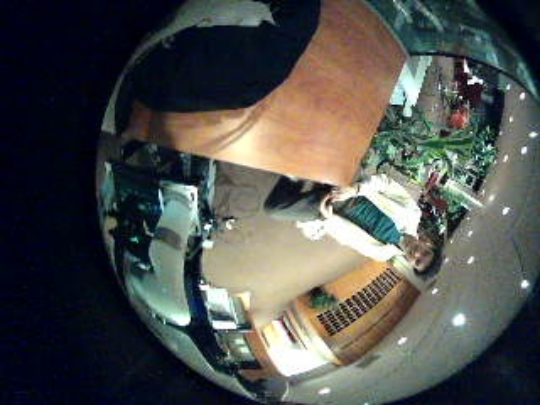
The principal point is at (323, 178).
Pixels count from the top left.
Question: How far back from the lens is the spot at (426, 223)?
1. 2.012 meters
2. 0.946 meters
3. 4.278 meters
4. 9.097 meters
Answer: 3

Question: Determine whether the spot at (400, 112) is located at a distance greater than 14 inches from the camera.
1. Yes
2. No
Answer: 1

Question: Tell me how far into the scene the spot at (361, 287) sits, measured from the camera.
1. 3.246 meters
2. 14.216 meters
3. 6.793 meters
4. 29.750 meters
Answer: 1

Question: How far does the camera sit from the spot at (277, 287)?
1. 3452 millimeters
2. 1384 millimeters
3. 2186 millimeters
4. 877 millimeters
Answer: 3

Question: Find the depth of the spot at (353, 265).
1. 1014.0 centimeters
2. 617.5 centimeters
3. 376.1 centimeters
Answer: 3

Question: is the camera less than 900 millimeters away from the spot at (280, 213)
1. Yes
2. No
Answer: 1

